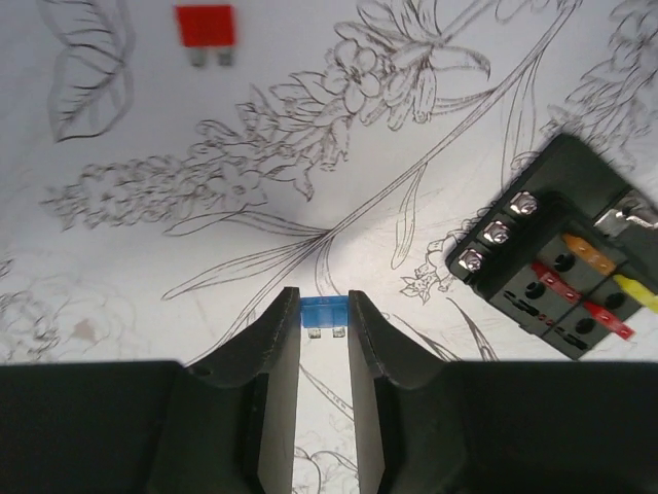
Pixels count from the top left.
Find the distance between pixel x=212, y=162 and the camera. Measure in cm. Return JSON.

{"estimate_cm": 15.7}

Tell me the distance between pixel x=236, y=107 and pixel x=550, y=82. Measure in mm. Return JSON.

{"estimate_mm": 115}

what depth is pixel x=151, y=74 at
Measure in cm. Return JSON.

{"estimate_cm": 14.4}

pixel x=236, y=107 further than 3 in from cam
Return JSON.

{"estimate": true}

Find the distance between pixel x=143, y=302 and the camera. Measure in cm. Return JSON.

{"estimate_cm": 18.4}

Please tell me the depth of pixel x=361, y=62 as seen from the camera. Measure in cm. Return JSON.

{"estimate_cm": 14.2}

